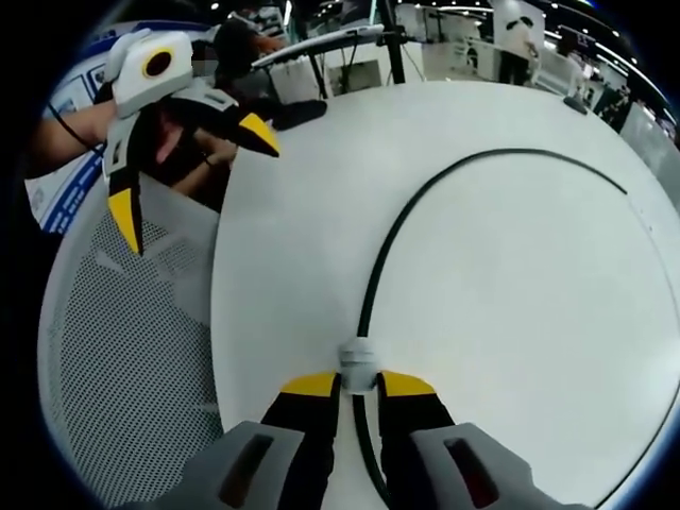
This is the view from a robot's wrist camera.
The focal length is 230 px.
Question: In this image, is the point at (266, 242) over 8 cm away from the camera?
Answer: yes

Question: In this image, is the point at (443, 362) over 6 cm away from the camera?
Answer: yes

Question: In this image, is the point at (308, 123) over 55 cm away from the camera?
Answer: no

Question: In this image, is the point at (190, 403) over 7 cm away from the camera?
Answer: yes

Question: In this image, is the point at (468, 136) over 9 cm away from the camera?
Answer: yes

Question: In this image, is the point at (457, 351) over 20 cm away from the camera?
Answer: no

